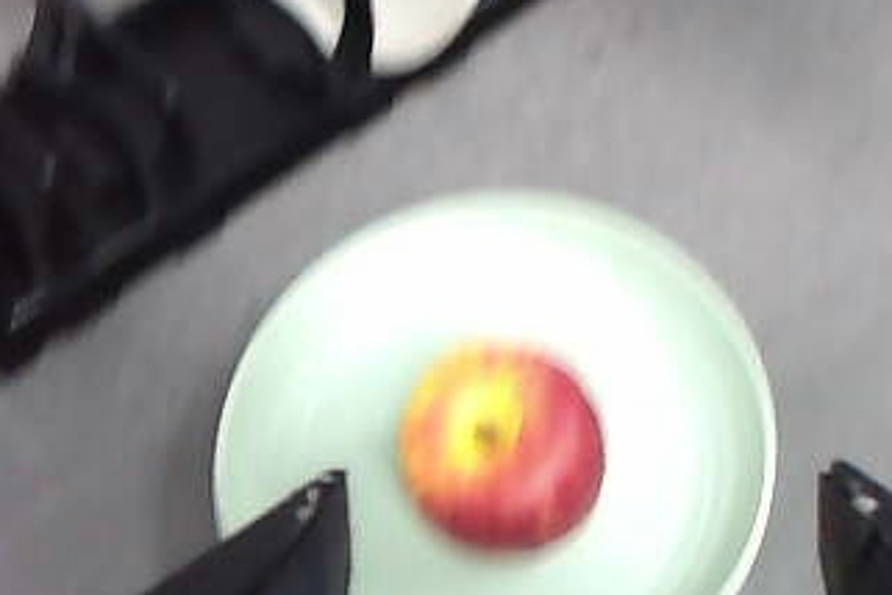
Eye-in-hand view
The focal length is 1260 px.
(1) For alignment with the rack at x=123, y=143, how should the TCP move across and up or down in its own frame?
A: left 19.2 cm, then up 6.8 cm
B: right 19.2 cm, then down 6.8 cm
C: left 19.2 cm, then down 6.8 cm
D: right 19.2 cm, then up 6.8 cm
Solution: C
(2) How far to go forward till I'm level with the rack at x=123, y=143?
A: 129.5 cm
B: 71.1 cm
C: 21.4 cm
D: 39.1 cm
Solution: D
